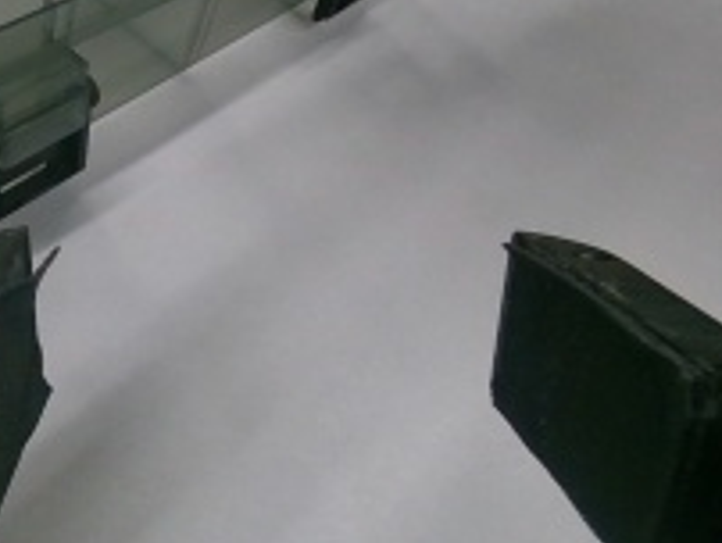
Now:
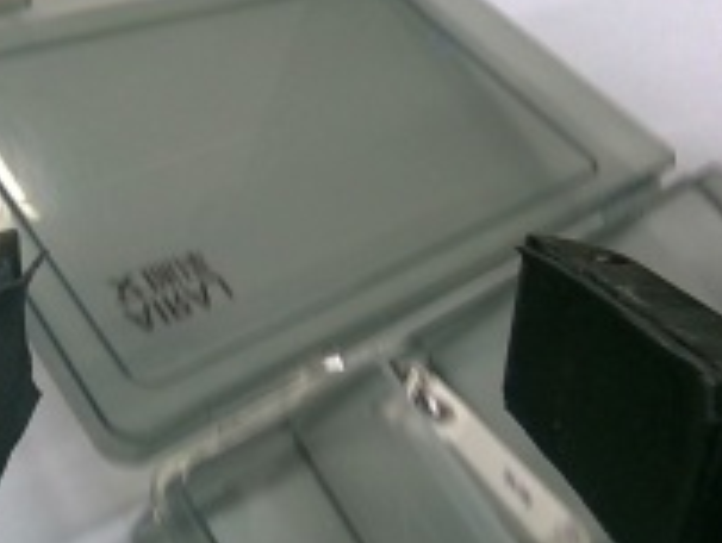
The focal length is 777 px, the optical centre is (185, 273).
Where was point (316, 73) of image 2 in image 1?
out of view
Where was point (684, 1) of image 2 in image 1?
out of view
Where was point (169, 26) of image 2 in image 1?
out of view
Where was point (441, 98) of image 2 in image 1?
out of view
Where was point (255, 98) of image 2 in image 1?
out of view
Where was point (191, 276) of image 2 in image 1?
out of view
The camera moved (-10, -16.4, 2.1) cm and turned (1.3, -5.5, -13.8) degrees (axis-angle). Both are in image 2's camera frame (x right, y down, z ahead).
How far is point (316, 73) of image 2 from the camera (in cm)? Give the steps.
Same point in image 1: out of view, so can't triangulate
Estimated depth ≈ 25.2 cm
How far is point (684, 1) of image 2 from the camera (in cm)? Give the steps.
Same point in image 1: out of view, so can't triangulate
Estimated depth ≈ 35.4 cm
